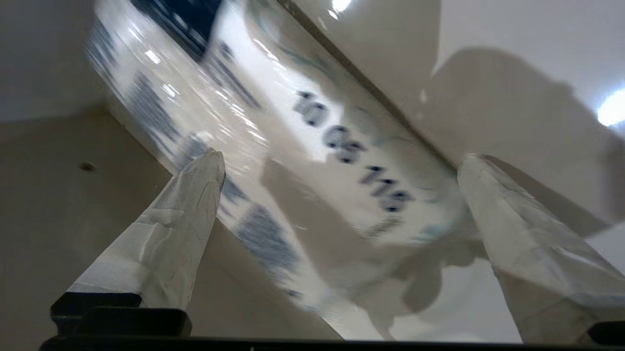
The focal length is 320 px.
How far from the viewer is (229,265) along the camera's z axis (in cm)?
21.2

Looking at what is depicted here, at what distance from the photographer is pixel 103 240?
6.94 inches

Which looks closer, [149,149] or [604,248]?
[604,248]

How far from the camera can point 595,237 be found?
0.446 feet

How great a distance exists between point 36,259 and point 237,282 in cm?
10.5

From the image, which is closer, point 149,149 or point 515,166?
point 515,166

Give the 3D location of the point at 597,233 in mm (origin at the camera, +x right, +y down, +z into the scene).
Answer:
(122, 23, 135)

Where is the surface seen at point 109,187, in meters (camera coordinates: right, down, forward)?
(-0.129, 0.005, 0.200)

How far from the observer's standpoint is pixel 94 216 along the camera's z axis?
18.3 cm

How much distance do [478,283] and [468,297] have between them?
0.033 feet

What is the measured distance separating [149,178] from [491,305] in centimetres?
22.7

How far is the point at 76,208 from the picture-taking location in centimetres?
17.9

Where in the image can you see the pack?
[312,146]

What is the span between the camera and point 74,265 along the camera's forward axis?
160 millimetres

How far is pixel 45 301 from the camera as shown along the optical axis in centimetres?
14.3

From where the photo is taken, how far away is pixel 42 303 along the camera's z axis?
14.2 cm

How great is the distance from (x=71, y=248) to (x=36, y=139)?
0.08 meters
